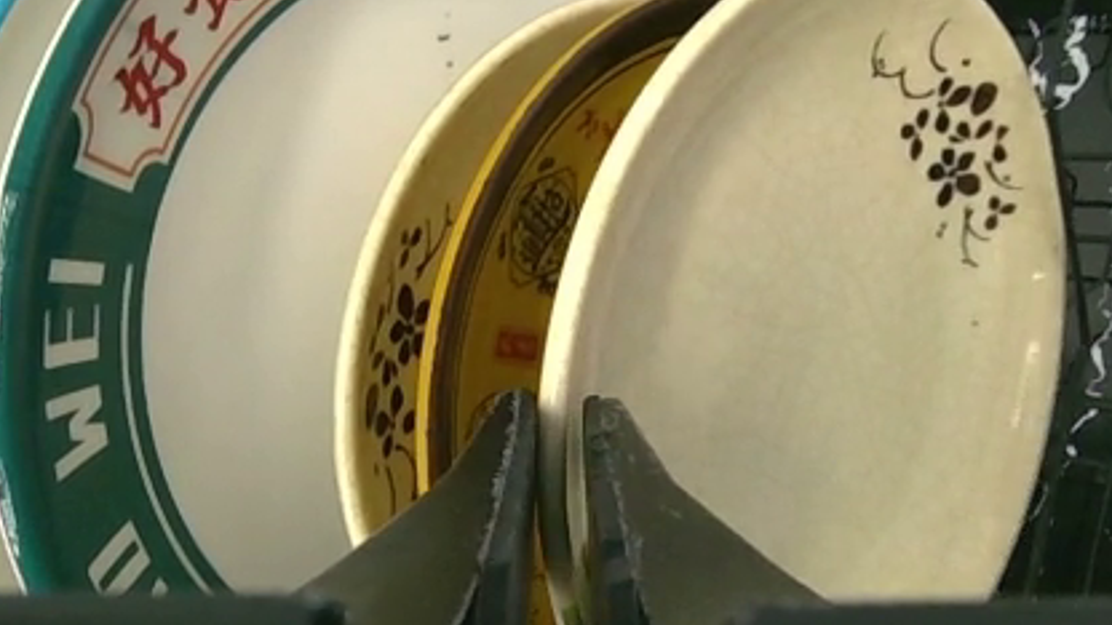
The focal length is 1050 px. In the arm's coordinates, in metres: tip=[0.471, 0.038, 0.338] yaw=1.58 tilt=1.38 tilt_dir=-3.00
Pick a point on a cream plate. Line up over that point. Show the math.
Cream plate: pixel (808, 284)
Where the gripper would land: (570, 422)
Error right in the image ≈ 0.017 m
Error up in the image ≈ 0.040 m
Image right, in the arm's axes = (cos(yaw), sin(yaw)) = (cos(1.58), sin(1.58)) = (-0.009, 1.000)
Image up, in the arm's axes = (-sin(yaw), cos(yaw)) = (-1.000, -0.009)
Move = error right × image right + error up × image up = 0.017 × (-0.009, 1.000) + 0.040 × (-1.000, -0.009) = (-0.040, 0.017) m
Target = tip + move = (0.471, 0.038) + (-0.040, 0.017) = (0.431, 0.055) m
Distance to move = √((-0.040)² + 0.017²) = 0.043 m
Lined up before moving (within 0.02 m)? 0.043 ≥ 0.02, so no
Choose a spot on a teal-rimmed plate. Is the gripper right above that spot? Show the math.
Teal-rimmed plate: pixel (249, 65)
Where the gripper would land: (570, 422)
Error right in the image ≈ -0.041 m
Error up in the image ≈ 0.059 m
Image right, in the arm's axes = (cos(yaw), sin(yaw)) = (cos(1.58), sin(1.58)) = (-0.009, 1.000)
Image up, in the arm's axes = (-sin(yaw), cos(yaw)) = (-1.000, -0.009)
Move = error right × image right + error up × image up = -0.041 × (-0.009, 1.000) + 0.059 × (-1.000, -0.009) = (-0.059, -0.042) m
Target = tip + move = (0.471, 0.038) + (-0.059, -0.042) = (0.412, -0.004) m
Distance to move = √((-0.059)² + (-0.042)²) = 0.072 m
Lined up (within 0.02 m)? 0.072 ≥ 0.02, so no
